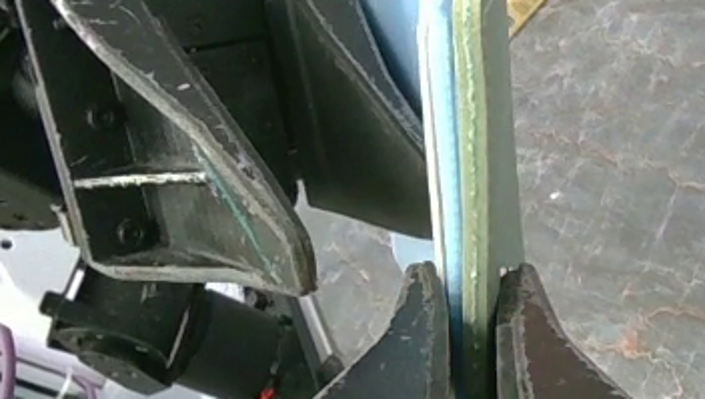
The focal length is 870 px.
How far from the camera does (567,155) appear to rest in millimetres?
431

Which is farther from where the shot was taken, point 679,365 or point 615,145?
point 615,145

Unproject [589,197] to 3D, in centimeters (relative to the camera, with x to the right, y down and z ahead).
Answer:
(11.3, -0.1, 39.9)

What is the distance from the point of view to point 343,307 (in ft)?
1.845

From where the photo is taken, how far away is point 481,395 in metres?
0.088

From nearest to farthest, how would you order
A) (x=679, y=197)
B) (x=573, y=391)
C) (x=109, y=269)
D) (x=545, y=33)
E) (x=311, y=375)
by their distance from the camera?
(x=573, y=391) < (x=109, y=269) < (x=679, y=197) < (x=545, y=33) < (x=311, y=375)

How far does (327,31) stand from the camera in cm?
21.5

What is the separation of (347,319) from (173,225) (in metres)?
0.340

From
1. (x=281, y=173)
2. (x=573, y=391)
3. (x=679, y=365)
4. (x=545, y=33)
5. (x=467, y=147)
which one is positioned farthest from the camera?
(x=545, y=33)

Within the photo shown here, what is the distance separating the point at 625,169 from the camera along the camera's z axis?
1.270ft

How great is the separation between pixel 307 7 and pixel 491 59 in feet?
0.381

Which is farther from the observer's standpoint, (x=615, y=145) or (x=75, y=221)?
(x=615, y=145)

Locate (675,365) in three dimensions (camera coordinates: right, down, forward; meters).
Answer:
(0.122, 0.063, 0.312)

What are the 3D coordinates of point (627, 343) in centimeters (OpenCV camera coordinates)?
(11.2, 5.8, 33.8)

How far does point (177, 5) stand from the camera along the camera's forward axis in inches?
9.18

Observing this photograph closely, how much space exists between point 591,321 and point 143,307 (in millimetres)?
270

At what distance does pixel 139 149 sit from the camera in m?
0.222

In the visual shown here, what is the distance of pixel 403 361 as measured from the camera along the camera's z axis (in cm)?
9.9

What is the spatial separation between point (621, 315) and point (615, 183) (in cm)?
6.9

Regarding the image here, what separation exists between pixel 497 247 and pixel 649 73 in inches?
12.40

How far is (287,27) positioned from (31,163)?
151mm

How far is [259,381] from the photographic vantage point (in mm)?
567

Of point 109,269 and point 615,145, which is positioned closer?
point 109,269
